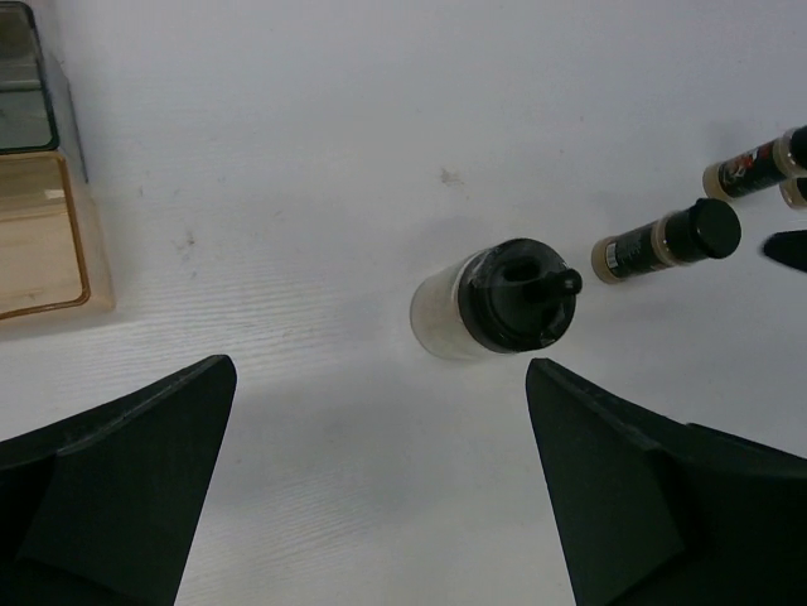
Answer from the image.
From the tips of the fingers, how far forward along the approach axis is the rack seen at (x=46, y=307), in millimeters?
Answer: 70 mm
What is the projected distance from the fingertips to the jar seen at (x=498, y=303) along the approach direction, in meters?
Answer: 0.084 m
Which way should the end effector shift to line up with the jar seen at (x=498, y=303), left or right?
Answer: Right
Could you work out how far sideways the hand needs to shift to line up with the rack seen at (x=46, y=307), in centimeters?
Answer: 16.7 cm to the left
